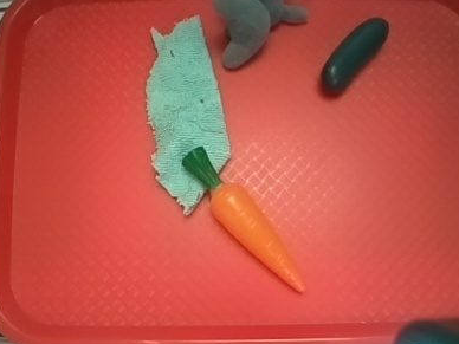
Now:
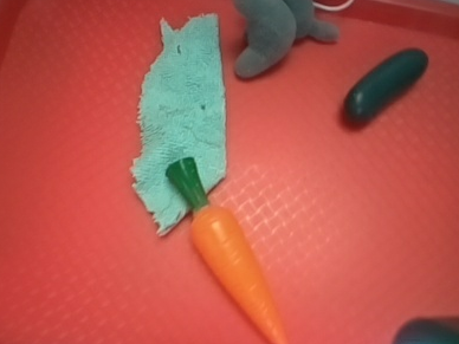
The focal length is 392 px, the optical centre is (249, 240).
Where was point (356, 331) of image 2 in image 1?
[359, 267]
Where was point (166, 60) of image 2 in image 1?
[162, 65]
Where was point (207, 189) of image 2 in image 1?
[218, 170]
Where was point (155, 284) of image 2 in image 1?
[189, 255]
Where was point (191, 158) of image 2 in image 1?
[201, 147]
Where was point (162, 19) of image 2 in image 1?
[152, 28]
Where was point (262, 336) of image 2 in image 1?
[282, 283]
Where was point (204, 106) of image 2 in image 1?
[202, 100]
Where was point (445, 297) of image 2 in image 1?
[429, 227]
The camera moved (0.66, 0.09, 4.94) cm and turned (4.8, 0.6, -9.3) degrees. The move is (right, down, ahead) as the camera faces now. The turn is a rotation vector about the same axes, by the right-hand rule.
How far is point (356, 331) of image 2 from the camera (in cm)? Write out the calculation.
Same point in image 1: (359, 267)
Lens distortion: small
Without the rotation = (359, 267) rotated by (-4.8, -0.6, 9.3) degrees = (347, 317)
Shift in y = 317 - 331 = -14 px
Pixels from centre = 317 - 240 = 77 px
Depth = (focal length × move down - pixels from centre × move ahead) / shift = (392 × 0.09 - 77 × 4.94) / (-14) = (35.28 - 380.38) / (-14) = -345.1 / (-14) = 24.7 cm
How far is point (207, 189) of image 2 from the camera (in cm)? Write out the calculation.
Same point in image 1: (218, 170)
Lens distortion: small
Without the rotation = (218, 170) rotated by (-4.8, -0.6, 9.3) degrees = (223, 199)
Shift in x = 223 - 207 = 16 px
Pixels from centre = 223 - 249 = -26 px
Depth = (focal length × move right - pixels from centre × move ahead) / shift = (392 × 0.66 - (-26) × 4.94) / 16 = (258.72 - (-128.44)) / 16 = 387.16 / 16 = 24.2 cm
